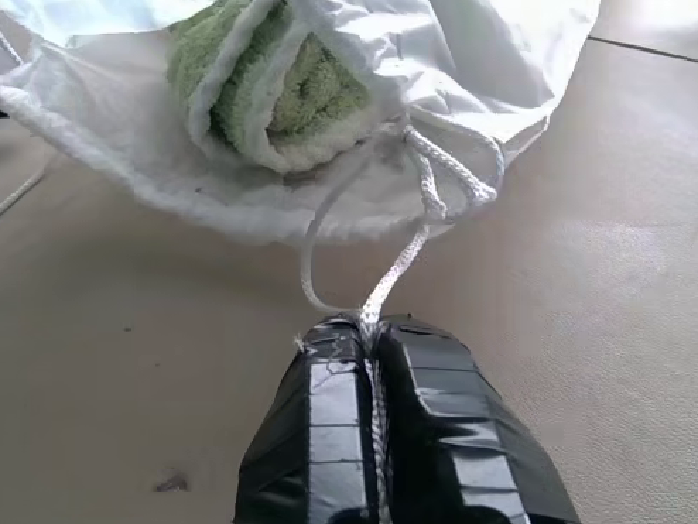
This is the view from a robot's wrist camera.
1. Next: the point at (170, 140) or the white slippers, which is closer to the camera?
Not in this picture.
2. What's the z-distance of the light-green towel from the camera? (Unit: cm)
Approximately 14.9 centimeters.
3. In terms of distance from the camera, by what margin does the point at (84, 79) exceed the point at (580, 235)? (Unit: cm)
Approximately 2.8 centimeters.
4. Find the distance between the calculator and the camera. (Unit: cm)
No calculator in view.
